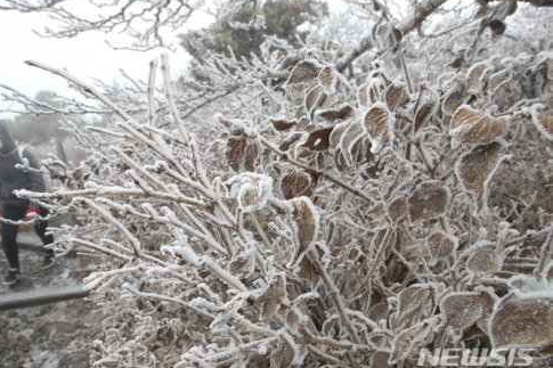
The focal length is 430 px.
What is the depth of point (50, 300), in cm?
399.5
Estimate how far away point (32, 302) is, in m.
4.020
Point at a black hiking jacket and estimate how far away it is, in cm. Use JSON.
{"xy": [9, 171], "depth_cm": 420.3}
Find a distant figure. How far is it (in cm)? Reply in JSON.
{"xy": [6, 189], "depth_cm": 418.6}
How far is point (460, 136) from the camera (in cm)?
109.2
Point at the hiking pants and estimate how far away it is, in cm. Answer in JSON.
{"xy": [14, 234], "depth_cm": 432.8}
